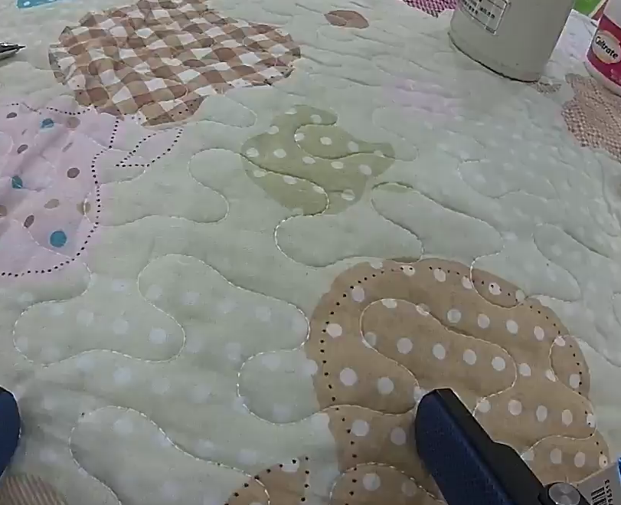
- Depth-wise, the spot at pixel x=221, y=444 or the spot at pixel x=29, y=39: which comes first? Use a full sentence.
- In the comparison between the spot at pixel x=221, y=444 and the spot at pixel x=29, y=39, the closer to the camera is the spot at pixel x=221, y=444.
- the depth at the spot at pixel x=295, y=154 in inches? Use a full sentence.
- Along the camera's viewing axis, the spot at pixel x=295, y=154 is 6.6 inches out.
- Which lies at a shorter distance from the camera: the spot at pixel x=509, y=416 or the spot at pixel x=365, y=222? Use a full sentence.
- Between the spot at pixel x=509, y=416 and the spot at pixel x=365, y=222, the one that comes first in depth is the spot at pixel x=509, y=416.
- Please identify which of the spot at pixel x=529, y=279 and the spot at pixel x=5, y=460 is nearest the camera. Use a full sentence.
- Of the spot at pixel x=529, y=279 and the spot at pixel x=5, y=460, the lower depth value goes to the spot at pixel x=5, y=460.
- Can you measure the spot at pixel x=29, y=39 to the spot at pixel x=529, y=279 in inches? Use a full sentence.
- The estimated distance from the spot at pixel x=529, y=279 to the spot at pixel x=29, y=39 is 10.2 inches.
